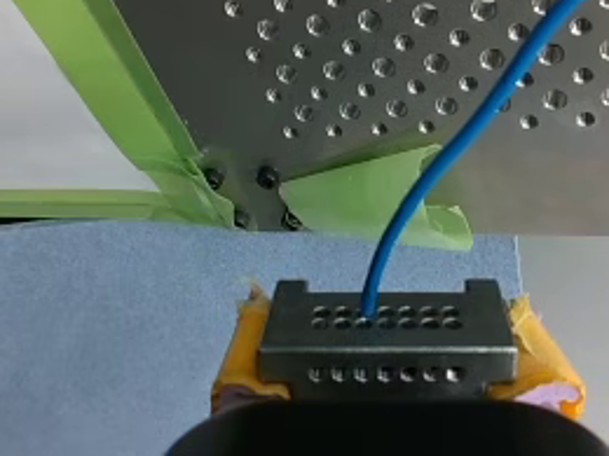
**Question:** Along the viewing direction, how far away is the spot at pixel (x=104, y=204), in millimetres? Leave out the unit.
**Answer:** 410

**Question:** How much distance lies between the spot at pixel (x=532, y=162) and the spot at pixel (x=214, y=148), point to point, in millimetres? Leave out the unit.
**Answer:** 145

**Question:** Depth estimate for the spot at pixel (x=572, y=50), please. Use millimetres. Leave out the unit.
**Answer:** 235

**Question:** So how far away from us is the spot at pixel (x=162, y=286) in this picture, in millimetres? Leave out the unit.
**Answer:** 449

